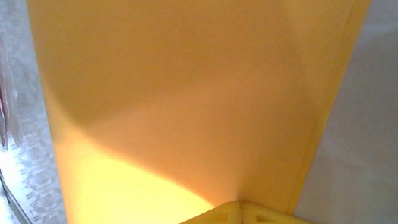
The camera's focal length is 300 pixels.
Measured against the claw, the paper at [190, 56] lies left.
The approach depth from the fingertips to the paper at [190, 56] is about 14 millimeters.
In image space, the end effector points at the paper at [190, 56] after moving up.
